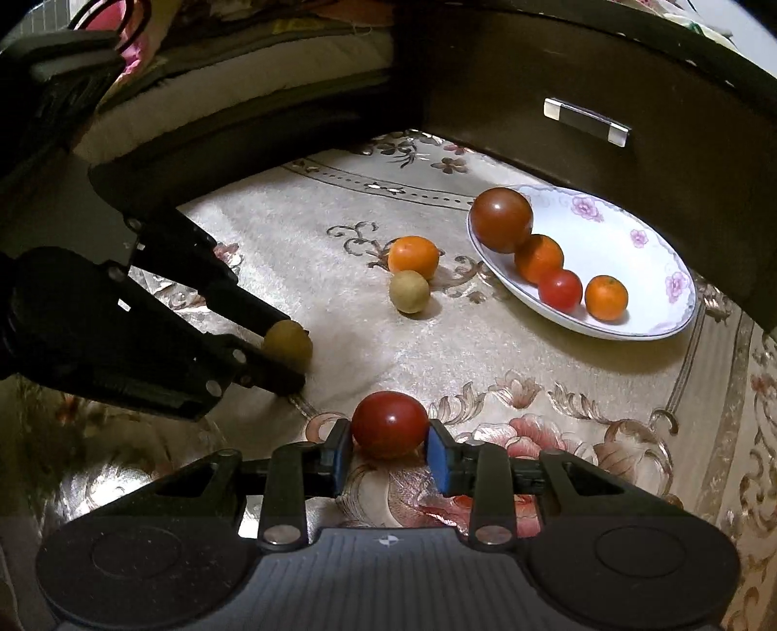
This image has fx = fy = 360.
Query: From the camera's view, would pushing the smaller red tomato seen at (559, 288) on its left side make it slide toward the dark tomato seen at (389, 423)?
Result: no
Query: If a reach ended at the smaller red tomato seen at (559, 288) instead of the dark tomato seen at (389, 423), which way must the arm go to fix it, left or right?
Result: left
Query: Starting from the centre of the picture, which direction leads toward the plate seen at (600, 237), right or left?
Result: right
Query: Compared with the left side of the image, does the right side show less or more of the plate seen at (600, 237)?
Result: more
